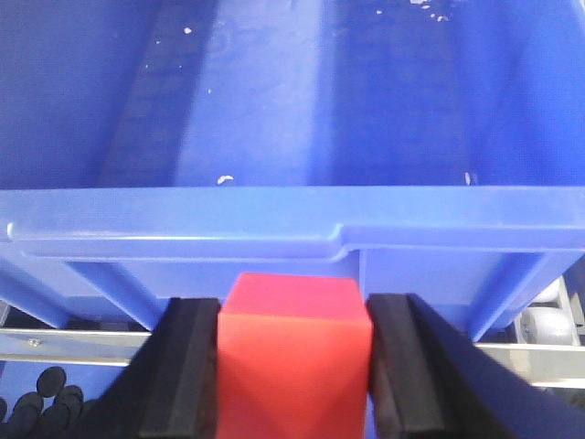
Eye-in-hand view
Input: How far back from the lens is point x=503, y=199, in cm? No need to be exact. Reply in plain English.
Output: The range from the camera to point x=503, y=199 is 15 centimeters.
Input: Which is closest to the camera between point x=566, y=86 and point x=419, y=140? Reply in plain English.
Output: In the depth comparison of point x=566, y=86 and point x=419, y=140, the closer one is point x=566, y=86.
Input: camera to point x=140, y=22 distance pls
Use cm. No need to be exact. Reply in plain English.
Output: The z-distance from the camera to point x=140, y=22 is 48 centimeters.
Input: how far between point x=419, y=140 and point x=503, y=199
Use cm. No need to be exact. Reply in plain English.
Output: The estimated distance from point x=503, y=199 to point x=419, y=140 is 24 centimeters.
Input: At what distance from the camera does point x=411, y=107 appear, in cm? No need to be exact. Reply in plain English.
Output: From where the picture was taken, point x=411, y=107 is about 41 centimeters away.
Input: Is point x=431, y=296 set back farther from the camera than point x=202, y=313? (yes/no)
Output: yes
